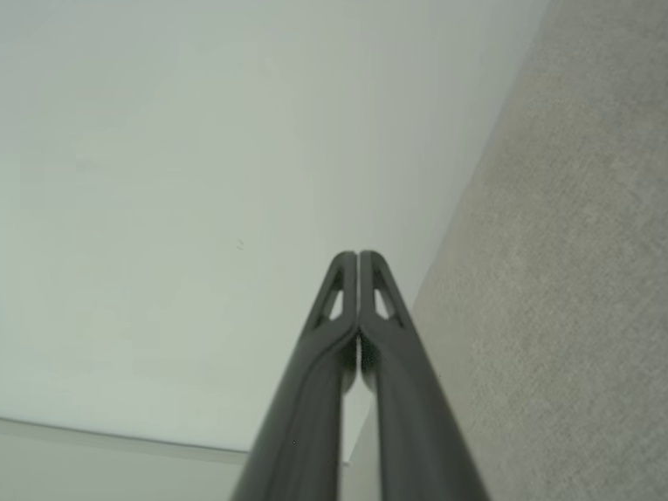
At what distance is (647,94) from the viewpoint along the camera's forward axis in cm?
18.6

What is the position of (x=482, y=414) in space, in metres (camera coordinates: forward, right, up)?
(0.275, 0.096, -0.106)

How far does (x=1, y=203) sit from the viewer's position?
663mm

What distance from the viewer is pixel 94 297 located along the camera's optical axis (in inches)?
29.07

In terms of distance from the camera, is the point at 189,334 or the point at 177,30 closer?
the point at 177,30

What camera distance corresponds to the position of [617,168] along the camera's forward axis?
196 mm

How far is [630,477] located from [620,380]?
0.123 feet

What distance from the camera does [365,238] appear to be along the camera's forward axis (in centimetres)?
70.1

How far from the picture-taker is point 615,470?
6.65 inches

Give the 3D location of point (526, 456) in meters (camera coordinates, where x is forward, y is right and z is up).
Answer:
(0.223, 0.102, -0.110)

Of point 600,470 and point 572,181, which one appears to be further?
point 572,181

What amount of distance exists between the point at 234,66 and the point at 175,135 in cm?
13.1

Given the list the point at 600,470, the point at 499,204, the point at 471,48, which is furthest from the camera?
the point at 471,48

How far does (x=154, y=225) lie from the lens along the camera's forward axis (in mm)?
682

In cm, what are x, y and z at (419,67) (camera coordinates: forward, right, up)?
(55.8, 11.4, 24.3)

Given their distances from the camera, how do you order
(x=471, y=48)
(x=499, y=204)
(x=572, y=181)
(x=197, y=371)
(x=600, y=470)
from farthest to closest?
(x=197, y=371) > (x=471, y=48) > (x=499, y=204) > (x=572, y=181) > (x=600, y=470)

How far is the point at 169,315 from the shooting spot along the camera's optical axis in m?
0.76

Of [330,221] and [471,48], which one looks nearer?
[471,48]

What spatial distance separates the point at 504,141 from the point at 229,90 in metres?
0.40

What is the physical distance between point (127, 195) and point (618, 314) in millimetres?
656

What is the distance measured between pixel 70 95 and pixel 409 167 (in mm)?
480

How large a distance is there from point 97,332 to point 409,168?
615 mm

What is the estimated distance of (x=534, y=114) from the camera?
285mm
